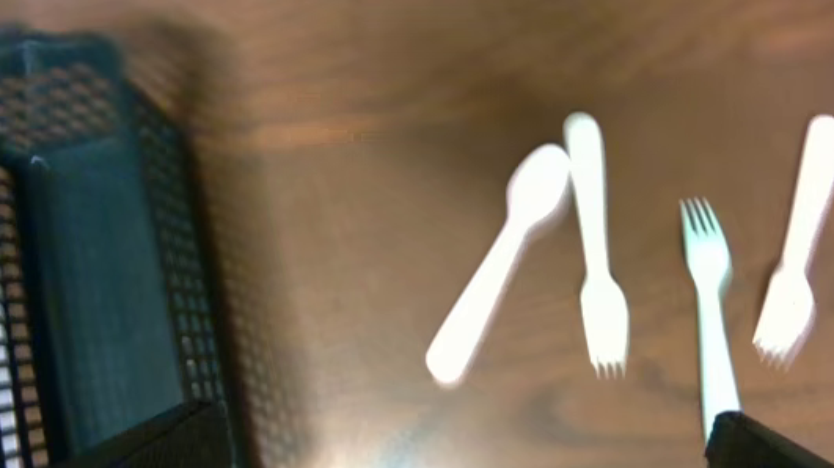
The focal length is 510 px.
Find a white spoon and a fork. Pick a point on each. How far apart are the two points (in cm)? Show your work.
White spoon: at (539, 181), depth: about 33.1 cm
Fork: at (602, 297), depth: about 32.1 cm
Difference across the image: about 8.4 cm
Depth difference = 33.1 - 32.1 = 1.0 cm
Straight-line distance = sqrt(difference across the image^2 + depth difference^2) = sqrt(8.4^2 + 1.0^2) = 8.5 cm
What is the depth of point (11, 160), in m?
0.313
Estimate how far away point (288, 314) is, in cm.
32.0
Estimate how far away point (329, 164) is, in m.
0.332
